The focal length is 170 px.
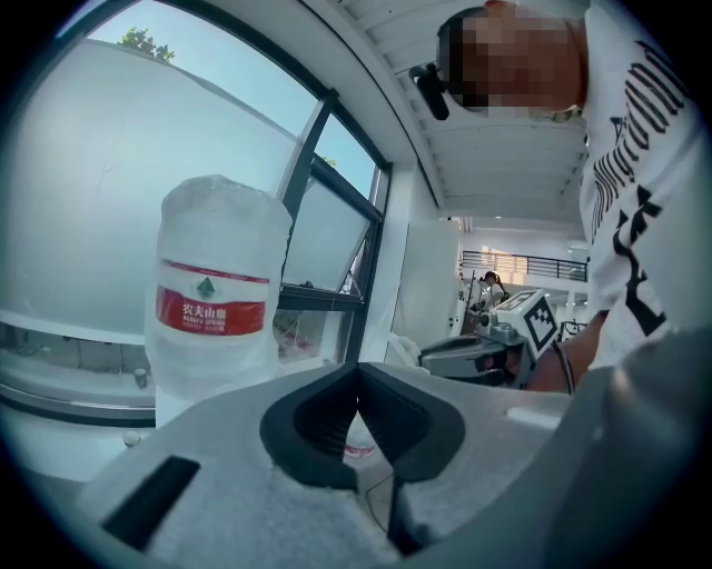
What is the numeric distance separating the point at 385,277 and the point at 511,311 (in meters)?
1.284

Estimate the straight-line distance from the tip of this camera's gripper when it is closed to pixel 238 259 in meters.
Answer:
0.246

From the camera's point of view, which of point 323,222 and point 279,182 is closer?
point 279,182

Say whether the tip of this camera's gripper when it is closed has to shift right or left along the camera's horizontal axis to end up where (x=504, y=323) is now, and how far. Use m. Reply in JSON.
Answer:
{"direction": "right", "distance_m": 0.197}

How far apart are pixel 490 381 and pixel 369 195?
176.7 centimetres

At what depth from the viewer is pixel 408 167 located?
1.534 metres

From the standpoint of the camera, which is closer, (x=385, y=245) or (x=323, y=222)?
(x=323, y=222)

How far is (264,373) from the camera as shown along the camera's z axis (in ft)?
0.966

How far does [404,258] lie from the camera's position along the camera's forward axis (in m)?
1.398

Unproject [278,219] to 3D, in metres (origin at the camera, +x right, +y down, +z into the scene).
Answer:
(-0.151, -0.122, 0.302)

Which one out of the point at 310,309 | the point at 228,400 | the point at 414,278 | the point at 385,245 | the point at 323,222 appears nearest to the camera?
the point at 228,400

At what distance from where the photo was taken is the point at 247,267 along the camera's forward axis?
24.7 cm

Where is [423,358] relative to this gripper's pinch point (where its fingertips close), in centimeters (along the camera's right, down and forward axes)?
(7.7, 4.3, 8.2)

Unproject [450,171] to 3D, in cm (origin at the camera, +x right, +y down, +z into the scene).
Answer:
(125.0, -146.4, 182.4)

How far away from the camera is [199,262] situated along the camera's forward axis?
7.54 inches

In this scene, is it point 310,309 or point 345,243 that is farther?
point 345,243

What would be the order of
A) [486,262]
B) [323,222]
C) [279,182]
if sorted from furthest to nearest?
[486,262] > [323,222] > [279,182]

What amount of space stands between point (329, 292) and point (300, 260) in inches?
11.93

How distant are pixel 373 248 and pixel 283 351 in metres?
1.336

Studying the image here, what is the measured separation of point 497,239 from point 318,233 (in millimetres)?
7389

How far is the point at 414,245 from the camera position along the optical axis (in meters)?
1.364

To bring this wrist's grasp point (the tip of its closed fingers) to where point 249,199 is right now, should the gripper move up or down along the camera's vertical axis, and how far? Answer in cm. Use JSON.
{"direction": "up", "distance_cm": 19.1}

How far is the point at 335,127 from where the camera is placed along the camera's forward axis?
1066 millimetres

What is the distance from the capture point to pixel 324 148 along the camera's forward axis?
1.028 metres

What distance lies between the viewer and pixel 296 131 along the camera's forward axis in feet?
2.636

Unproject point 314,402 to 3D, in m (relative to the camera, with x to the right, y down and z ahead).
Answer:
(-0.018, 0.052, 0.061)

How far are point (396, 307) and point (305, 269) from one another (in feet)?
2.584
